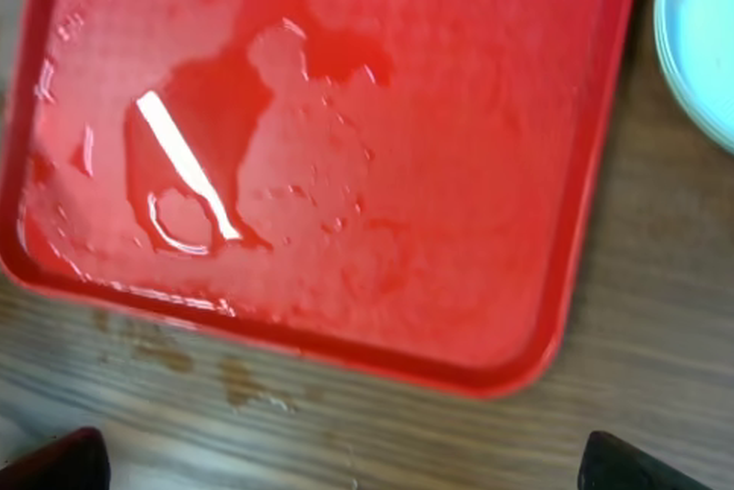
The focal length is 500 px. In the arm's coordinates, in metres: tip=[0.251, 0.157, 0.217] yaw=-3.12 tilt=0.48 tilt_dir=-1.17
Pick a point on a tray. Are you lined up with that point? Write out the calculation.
Tray: at (316, 181)
Where the gripper would land: (410, 333)
Gap right in the image ≈ -0.063 m
Gap up in the image ≈ 0.098 m
Image right, in the arm's axes = (cos(yaw), sin(yaw)) = (cos(-3.12), sin(-3.12)) = (-1.000, -0.022)
Image up, in the arm's axes = (-sin(yaw), cos(yaw)) = (0.022, -1.000)
Move = gap right × image right + gap up × image up = -0.063 × (-1.000, -0.022) + 0.098 × (0.022, -1.000) = (0.065, -0.097) m
Goal = tip + move = (0.251, 0.157) + (0.065, -0.097) = (0.316, 0.060) m
Length of the move = √(0.065² + (-0.097)²) = 0.117 m
Lined up (within 0.02 m)? 0.117 ≥ 0.02, so no
